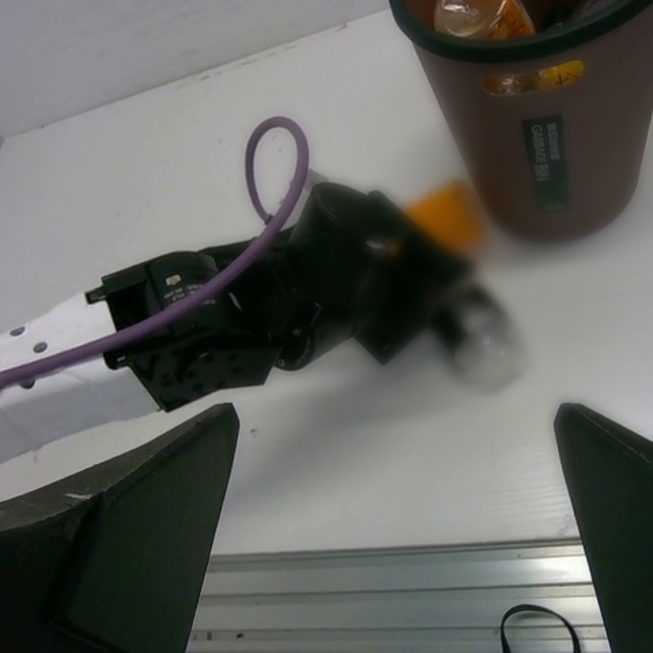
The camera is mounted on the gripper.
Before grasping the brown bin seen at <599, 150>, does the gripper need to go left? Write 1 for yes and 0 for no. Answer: 0
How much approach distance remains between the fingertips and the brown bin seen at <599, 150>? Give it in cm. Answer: The brown bin seen at <599, 150> is 28 cm ahead.
